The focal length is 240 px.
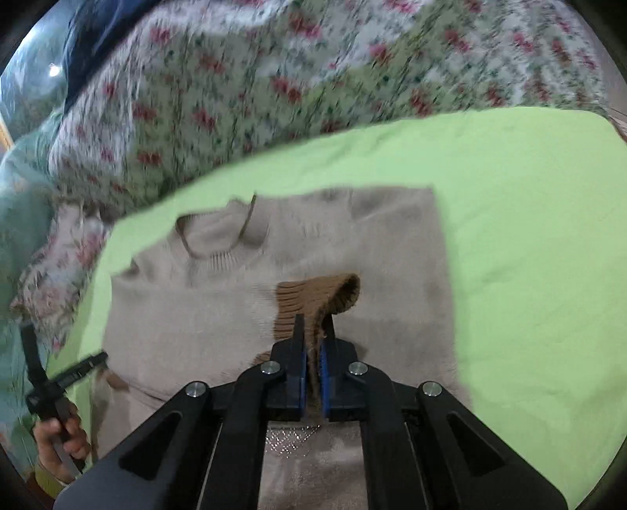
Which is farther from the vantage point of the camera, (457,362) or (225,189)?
(225,189)

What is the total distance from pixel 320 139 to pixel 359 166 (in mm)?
90

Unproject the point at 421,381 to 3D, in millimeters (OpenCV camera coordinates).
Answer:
(66, 73, 122)

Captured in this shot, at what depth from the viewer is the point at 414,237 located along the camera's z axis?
179mm

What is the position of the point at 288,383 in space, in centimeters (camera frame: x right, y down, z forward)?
(-0.8, 4.0, 7.2)

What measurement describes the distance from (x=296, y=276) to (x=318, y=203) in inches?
3.25

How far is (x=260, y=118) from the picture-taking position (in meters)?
0.313

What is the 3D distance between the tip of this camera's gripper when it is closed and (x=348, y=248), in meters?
0.092

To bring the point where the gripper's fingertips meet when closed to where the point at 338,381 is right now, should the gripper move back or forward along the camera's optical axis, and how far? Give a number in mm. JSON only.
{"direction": "back", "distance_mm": 57}

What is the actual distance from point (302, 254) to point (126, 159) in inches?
15.58

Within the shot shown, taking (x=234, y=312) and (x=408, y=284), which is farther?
(x=234, y=312)

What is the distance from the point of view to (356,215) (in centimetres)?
21.2

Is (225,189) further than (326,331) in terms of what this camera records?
Yes

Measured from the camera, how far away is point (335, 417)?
0.207 ft

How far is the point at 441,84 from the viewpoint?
0.248 meters

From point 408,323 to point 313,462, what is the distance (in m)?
0.116

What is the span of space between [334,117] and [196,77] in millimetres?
219

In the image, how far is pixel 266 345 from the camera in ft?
0.631

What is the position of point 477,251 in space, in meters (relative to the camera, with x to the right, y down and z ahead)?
(0.135, -0.007, 0.164)

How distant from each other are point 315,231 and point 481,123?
0.929 feet

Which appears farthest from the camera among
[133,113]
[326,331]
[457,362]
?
[133,113]

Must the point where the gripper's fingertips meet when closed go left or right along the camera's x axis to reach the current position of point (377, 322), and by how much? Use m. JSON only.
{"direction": "right", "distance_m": 0.045}

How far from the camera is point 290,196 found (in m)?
0.269

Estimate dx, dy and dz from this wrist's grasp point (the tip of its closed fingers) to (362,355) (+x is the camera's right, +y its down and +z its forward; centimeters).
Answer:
(3.3, 2.7, 2.2)

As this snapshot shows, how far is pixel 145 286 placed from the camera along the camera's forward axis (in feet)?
0.915

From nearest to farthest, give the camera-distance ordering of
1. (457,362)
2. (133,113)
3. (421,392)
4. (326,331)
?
(421,392) < (326,331) < (457,362) < (133,113)

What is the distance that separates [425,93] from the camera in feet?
0.868
